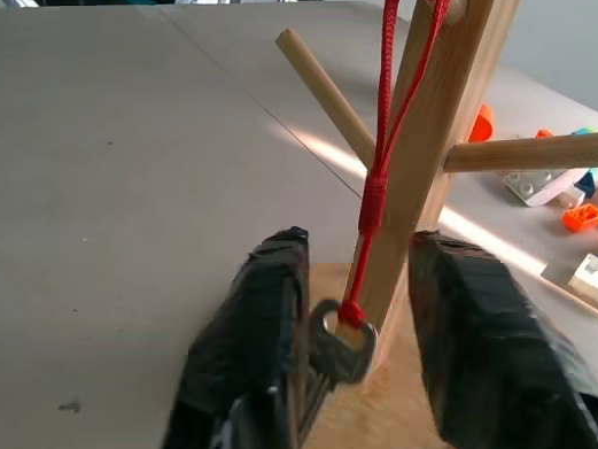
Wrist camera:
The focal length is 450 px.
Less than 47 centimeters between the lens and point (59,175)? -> yes
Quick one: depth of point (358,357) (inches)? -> ~5.3 inches
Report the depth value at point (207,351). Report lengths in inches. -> ~2.5 inches
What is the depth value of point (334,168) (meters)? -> ~0.369 meters
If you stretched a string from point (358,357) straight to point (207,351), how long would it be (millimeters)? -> ~81 millimeters
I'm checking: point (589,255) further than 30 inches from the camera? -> no
